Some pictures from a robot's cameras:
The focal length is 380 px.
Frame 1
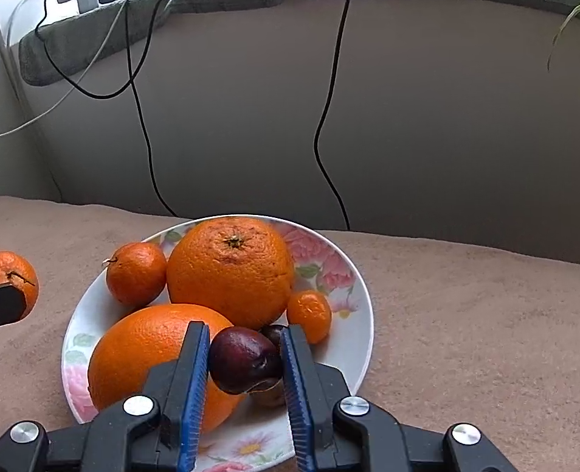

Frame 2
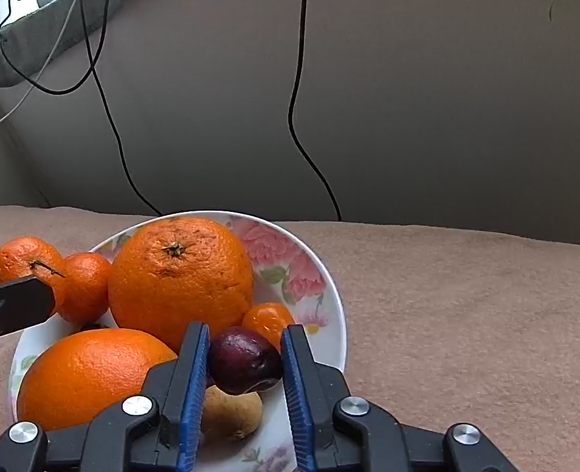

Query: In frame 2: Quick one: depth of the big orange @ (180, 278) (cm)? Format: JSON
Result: {"value_cm": 15.4}
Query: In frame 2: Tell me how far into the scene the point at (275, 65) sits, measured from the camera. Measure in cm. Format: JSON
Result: {"value_cm": 31.2}
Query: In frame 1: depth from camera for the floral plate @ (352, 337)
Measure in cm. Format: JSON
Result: {"value_cm": 18.7}
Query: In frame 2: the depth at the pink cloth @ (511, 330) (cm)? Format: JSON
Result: {"value_cm": 16.8}
